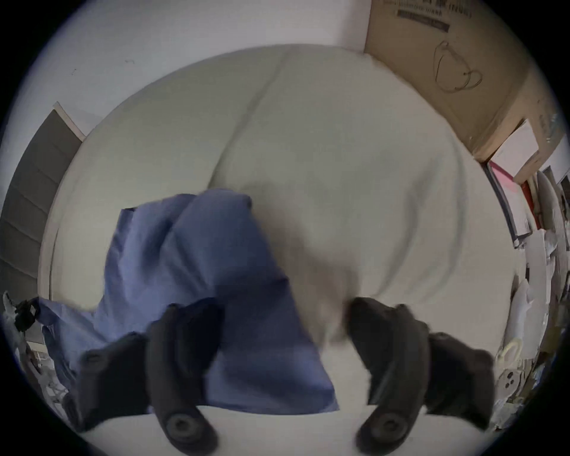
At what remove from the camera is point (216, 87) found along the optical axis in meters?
0.204

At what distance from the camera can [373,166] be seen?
0.420ft

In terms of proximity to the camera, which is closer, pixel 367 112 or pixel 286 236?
pixel 286 236

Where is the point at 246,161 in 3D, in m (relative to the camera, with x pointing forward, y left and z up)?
(0.133, 0.032, 0.056)

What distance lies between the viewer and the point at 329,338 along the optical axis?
87mm

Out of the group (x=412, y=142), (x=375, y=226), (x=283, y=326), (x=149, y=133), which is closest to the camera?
(x=283, y=326)

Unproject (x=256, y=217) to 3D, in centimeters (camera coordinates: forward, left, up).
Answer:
(11.6, 2.0, 0.7)

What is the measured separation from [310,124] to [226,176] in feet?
0.324

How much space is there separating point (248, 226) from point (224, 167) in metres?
0.068

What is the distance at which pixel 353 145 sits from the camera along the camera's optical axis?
13.7 centimetres

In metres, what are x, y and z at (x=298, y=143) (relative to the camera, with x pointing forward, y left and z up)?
(0.138, -0.012, 0.075)

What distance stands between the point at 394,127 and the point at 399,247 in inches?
5.86

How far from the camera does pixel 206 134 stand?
0.152 metres

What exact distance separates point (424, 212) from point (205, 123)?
9.71 inches

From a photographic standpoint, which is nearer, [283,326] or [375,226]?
[283,326]

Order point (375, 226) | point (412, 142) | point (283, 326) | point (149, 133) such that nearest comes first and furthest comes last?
point (283, 326) < point (375, 226) < point (412, 142) < point (149, 133)

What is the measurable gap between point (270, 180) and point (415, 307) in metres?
0.145

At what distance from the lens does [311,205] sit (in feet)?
0.383

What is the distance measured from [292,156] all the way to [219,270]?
104mm

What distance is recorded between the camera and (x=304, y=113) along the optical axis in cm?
15.5

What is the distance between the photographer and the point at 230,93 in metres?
0.187

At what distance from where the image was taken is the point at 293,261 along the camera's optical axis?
0.342 ft
